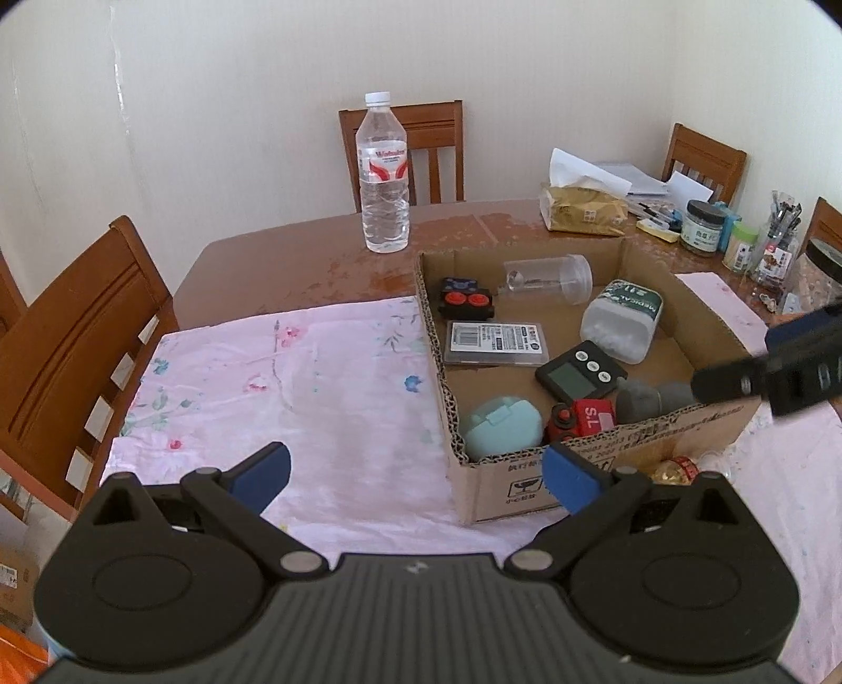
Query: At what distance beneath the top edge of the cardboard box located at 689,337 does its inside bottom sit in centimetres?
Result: 6.2
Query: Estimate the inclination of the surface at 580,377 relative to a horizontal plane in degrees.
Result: 8
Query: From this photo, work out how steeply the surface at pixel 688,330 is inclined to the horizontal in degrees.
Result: 89
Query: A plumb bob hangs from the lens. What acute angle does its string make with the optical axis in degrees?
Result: 51
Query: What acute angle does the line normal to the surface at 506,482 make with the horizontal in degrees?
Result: 1
